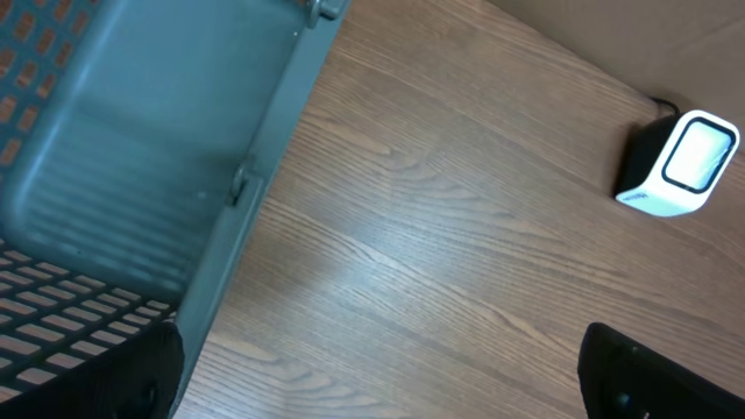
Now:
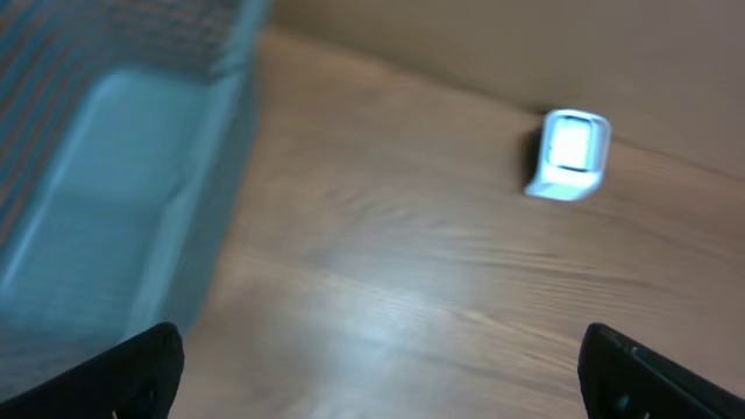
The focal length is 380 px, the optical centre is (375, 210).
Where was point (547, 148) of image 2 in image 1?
[665, 154]
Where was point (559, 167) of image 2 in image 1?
[664, 177]
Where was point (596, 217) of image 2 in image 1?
[683, 240]
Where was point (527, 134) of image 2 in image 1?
[635, 126]
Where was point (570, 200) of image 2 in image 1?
[660, 216]
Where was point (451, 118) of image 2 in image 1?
[550, 86]
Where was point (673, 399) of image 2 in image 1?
on the gripper
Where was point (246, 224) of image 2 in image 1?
[290, 172]
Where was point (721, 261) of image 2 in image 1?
out of view
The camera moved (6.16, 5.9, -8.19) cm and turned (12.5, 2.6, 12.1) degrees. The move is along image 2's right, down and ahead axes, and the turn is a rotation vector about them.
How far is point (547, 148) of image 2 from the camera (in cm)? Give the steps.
Same point in image 1: (665, 154)
Lens distortion: small
Without the rotation = (665, 154) rotated by (-12.5, -2.6, -12.1) degrees = (624, 183)
Shift in x = 624 - 547 = 77 px
Pixels from centre = 624 - 375 = 249 px
Depth = (focal length * move right - pixels from centre * move ahead) / shift = (380 * 6.16 - 249 * (-8.19)) / 77 = (2340.8 - (-2039.31)) / 77 = 4380.11 / 77 = 56.9 cm
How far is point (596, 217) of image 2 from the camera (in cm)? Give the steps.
Same point in image 1: (683, 240)
Lens distortion: small
Without the rotation = (683, 240) rotated by (-12.5, -2.6, -12.1) degrees = (670, 259)
Shift in x = 670 - 596 = 74 px
Pixels from centre = 670 - 375 = 295 px
Depth = (focal length * move right - pixels from centre * move ahead) / shift = (380 * 6.16 - 295 * (-8.19)) / 74 = (2340.8 - (-2416.05)) / 74 = 4756.85 / 74 = 64.3 cm
